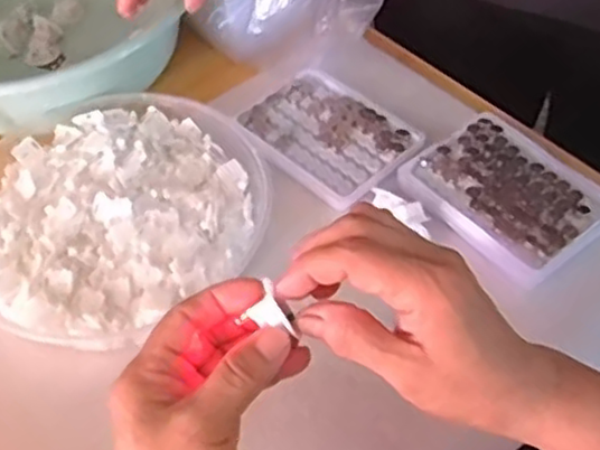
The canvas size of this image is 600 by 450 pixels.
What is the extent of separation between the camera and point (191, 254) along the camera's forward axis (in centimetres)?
52.4

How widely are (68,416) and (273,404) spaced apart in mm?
130

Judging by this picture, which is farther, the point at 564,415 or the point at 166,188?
the point at 166,188

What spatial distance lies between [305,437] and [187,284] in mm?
129

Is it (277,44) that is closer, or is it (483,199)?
(483,199)

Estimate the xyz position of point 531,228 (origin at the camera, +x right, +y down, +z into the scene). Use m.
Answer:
(0.158, 0.003, 0.531)

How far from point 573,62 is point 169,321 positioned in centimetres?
48.4

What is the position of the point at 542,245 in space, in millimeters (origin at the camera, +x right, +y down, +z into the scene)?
(162, 14, 520)

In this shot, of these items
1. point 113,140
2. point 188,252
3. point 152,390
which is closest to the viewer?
point 152,390

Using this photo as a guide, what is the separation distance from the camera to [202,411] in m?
0.33

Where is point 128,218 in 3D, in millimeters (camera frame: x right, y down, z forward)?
(-122, -4, 538)

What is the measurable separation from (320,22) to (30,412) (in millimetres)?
364

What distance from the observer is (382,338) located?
34.2 cm

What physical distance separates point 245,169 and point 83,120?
0.14 metres

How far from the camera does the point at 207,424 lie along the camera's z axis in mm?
328

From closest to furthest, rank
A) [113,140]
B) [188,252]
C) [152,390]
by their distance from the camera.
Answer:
[152,390], [188,252], [113,140]

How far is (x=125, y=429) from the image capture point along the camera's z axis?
0.33 m

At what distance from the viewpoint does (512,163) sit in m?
0.57

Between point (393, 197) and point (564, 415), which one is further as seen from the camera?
point (393, 197)

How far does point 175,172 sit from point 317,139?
0.384 feet

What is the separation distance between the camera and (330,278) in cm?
34.3

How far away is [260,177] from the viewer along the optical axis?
56.5 cm

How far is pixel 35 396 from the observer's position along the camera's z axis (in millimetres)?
478
